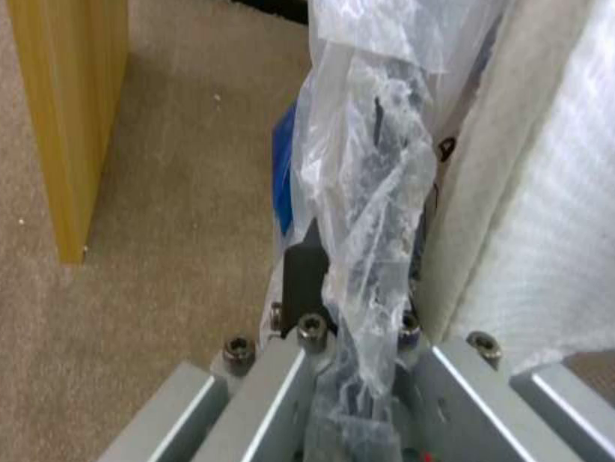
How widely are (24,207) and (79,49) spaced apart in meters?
0.205

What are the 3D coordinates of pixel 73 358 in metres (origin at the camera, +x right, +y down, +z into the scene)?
(-0.296, 0.121, 0.446)

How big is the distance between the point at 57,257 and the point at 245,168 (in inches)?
13.21

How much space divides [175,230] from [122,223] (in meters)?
0.080

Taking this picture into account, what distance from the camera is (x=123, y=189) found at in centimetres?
59.4

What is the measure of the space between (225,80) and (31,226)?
0.447 meters

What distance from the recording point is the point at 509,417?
69 millimetres

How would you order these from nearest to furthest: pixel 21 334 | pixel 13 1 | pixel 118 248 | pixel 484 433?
pixel 484 433 → pixel 13 1 → pixel 21 334 → pixel 118 248

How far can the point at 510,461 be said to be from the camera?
6.5cm

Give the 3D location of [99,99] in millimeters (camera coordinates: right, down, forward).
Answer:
(-323, -153, 555)

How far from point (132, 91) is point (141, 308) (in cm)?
36.4

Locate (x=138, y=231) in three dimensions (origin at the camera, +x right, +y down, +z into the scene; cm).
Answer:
(-26.7, 0.1, 56.4)

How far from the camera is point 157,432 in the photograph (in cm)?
6.6

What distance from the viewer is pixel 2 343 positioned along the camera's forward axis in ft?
1.397

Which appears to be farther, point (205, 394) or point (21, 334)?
point (21, 334)

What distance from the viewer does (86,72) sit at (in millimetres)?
484

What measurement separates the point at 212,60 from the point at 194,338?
1.709 ft

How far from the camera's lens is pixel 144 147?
2.133ft

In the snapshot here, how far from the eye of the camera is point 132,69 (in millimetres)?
732

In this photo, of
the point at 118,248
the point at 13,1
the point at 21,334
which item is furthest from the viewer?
the point at 118,248

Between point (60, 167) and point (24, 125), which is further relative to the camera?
point (24, 125)

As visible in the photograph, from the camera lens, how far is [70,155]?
1.488 ft

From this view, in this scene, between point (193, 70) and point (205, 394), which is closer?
point (205, 394)
